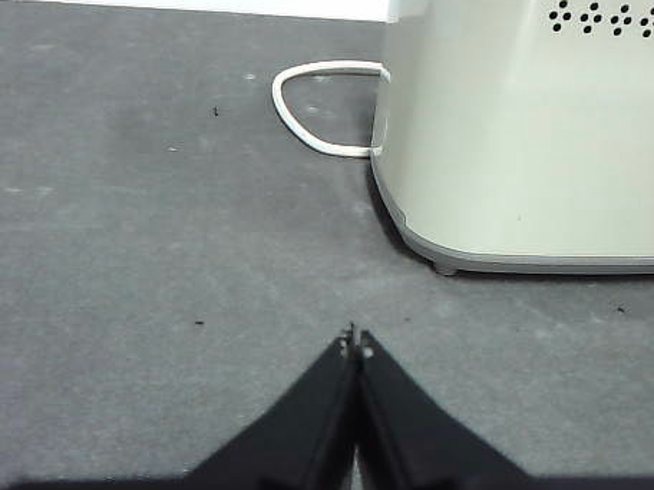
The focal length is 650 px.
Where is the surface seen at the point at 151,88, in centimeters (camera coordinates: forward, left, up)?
(54.4, 14.5, 13.1)

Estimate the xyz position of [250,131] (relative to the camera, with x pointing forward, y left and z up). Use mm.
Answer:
(492, 58, 86)

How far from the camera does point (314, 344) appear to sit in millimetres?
308

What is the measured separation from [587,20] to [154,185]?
0.890 ft

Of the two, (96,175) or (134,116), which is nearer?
(96,175)

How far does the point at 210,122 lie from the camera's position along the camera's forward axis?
499 millimetres

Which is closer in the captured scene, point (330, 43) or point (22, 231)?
point (22, 231)

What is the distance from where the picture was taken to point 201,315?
12.60 inches

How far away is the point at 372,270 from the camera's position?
1.173 feet

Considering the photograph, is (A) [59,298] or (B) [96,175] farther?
(B) [96,175]

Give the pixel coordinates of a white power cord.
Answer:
(291, 122)

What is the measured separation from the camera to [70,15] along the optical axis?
689mm

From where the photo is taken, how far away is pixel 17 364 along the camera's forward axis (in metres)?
0.288

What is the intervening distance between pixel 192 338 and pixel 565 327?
185 millimetres

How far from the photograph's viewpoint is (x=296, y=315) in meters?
0.324

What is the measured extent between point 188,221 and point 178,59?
0.276m

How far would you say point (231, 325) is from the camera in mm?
316

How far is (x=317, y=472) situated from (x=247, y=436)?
11 mm
